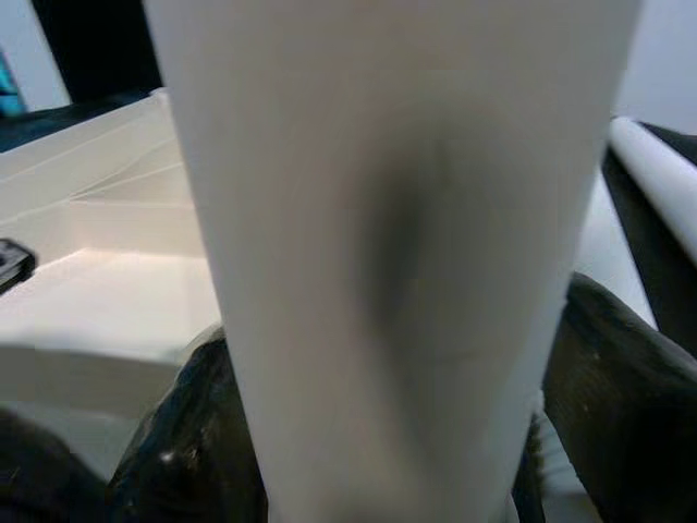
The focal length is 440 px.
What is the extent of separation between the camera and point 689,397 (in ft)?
0.177

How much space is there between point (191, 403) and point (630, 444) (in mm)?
60

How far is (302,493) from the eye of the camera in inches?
2.45

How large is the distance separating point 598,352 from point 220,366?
0.055 meters

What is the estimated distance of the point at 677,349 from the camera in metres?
0.062

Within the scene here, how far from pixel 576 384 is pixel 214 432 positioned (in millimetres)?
53

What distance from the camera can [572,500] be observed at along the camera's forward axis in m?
0.068

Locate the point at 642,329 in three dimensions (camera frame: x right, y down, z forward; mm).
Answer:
(43, 11, 65)

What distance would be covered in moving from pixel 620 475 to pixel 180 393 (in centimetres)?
6.2

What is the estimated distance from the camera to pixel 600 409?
0.203 ft

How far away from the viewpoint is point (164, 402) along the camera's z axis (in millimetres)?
63

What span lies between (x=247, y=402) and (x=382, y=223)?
0.033 meters

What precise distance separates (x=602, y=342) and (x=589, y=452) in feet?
0.054

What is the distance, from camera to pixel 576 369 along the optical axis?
6.6cm

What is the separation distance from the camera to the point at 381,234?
6.1cm

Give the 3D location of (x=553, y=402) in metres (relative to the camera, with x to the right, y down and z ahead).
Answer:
(0.033, 0.023, 0.070)

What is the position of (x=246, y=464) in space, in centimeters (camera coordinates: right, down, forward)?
(-1.4, 2.9, 6.2)

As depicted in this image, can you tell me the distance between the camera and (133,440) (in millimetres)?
61
